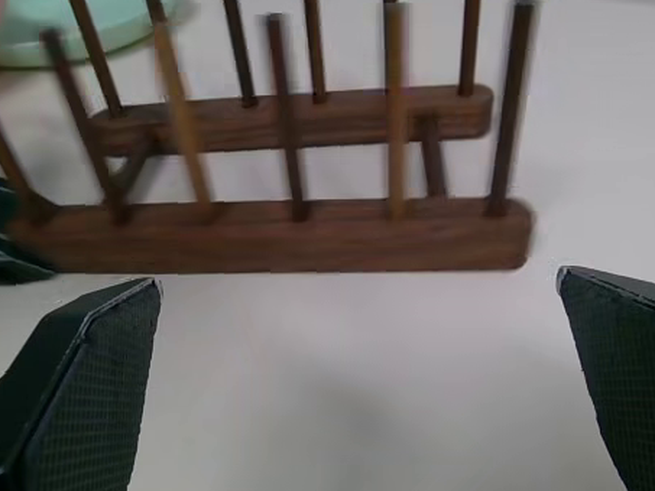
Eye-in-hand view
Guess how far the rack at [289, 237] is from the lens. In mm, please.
216mm

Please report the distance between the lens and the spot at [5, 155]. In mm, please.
225mm

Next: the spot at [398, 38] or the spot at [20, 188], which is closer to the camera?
The spot at [398, 38]

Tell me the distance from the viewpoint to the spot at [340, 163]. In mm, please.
289mm

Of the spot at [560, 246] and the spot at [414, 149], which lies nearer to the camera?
The spot at [560, 246]

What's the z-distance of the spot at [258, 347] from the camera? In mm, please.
197mm

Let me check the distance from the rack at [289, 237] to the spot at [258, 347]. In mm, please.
44mm

